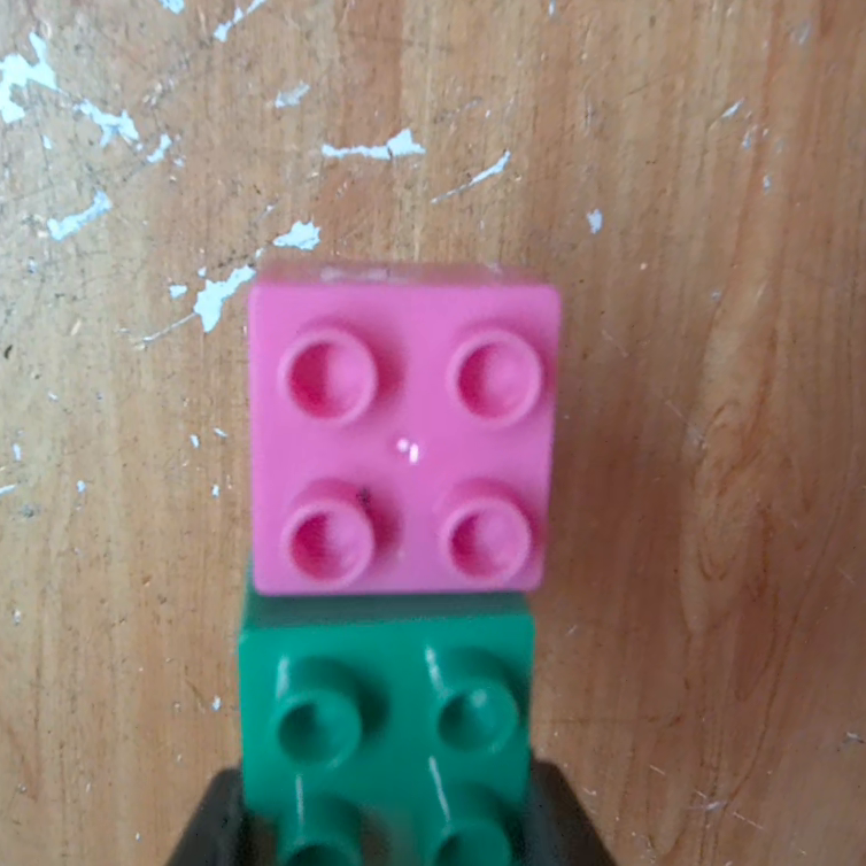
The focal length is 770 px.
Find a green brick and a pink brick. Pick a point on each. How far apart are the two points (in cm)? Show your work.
Green brick: at (384, 685), depth ≈ 8.0 cm
Pink brick: at (400, 360), depth ≈ 7.7 cm
Gap across the image ≈ 3.2 cm
Depth gap = 8.0 - 7.7 = 0.3 cm
Distance = √(gap across the image² + depth gap²) = √(3.2² + 0.3²) = 3.2 cm
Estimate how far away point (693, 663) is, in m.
0.210
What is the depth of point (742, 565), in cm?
20.3
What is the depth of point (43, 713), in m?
0.197
